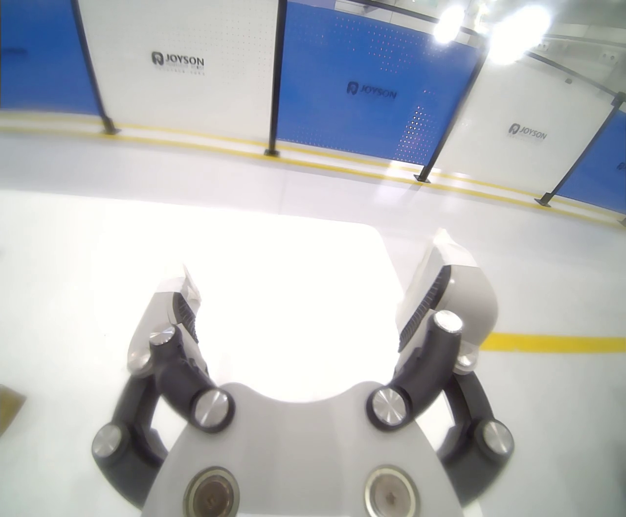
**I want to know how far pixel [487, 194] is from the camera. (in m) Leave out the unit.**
2.270

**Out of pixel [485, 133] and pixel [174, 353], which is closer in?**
pixel [174, 353]

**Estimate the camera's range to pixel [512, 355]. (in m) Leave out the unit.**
1.109

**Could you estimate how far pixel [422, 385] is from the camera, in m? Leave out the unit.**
0.065

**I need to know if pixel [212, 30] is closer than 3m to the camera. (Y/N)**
Y

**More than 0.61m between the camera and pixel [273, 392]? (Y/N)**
N

